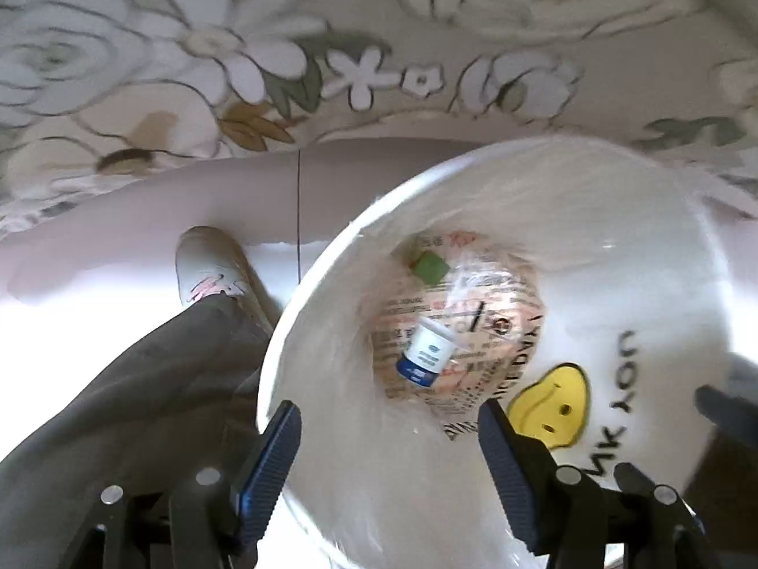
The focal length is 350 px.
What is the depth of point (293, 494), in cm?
12.5
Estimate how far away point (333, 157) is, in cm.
37.4
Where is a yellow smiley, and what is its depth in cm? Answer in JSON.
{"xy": [549, 411], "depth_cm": 29.2}
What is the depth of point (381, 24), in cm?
6.3
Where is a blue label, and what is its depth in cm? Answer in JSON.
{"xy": [409, 370], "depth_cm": 36.9}
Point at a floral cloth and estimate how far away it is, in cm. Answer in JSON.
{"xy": [549, 48], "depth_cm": 6.9}
